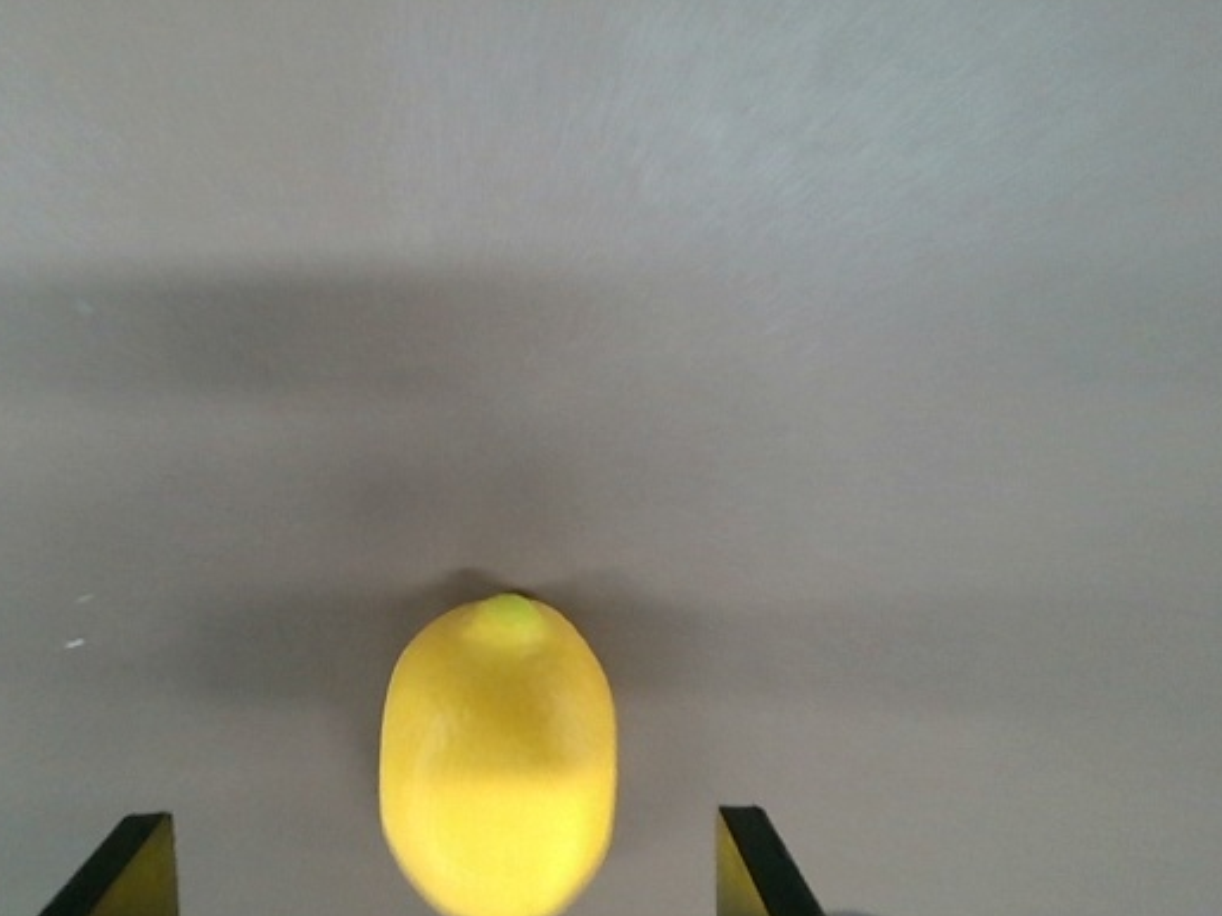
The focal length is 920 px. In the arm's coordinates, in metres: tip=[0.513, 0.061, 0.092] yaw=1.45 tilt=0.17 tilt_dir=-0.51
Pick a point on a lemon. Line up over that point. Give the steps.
Lemon: at (497, 736)
Spot straight below the gripper: (470, 695)
Gap right in the picture ≈ 0.006 m
Gap up in the picture ≈ -0.008 m
Picture right, in the arm's axes = (cos(yaw), sin(yaw)) = (cos(1.45), sin(1.45)) = (0.121, 0.993)
Picture up, in the arm's axes = (-sin(yaw), cos(yaw)) = (-0.993, 0.121)
Move = gap right × picture right + gap up × picture up = 0.006 × (0.121, 0.993) + (-0.008) × (-0.993, 0.121) = (0.009, 0.005) m
Target = tip + move = (0.513, 0.061) + (0.009, 0.005) = (0.522, 0.066) m
Distance to move = √(0.009² + 0.005²) = 0.010 m
Lined up before the move (within 0.02 m)? 0.010 < 0.02, so yes
